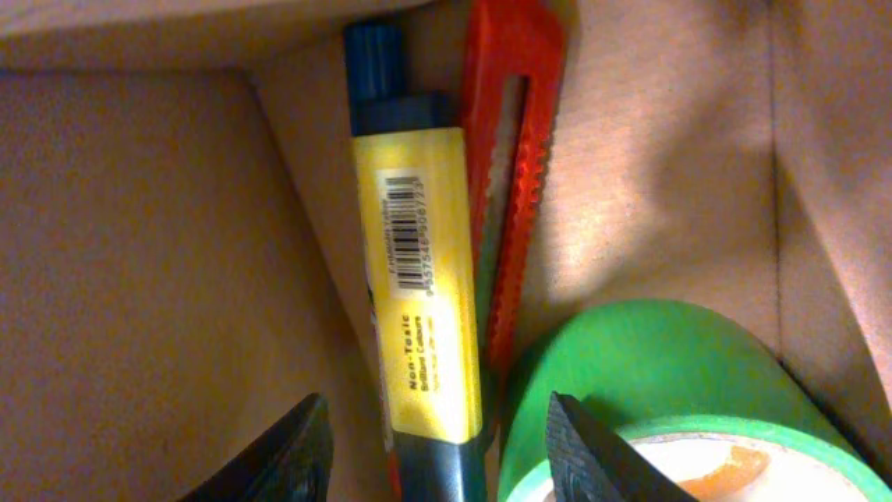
closest to fingertips between the green roll at (666,370) and the red cutter at (516,48) ... The green roll.
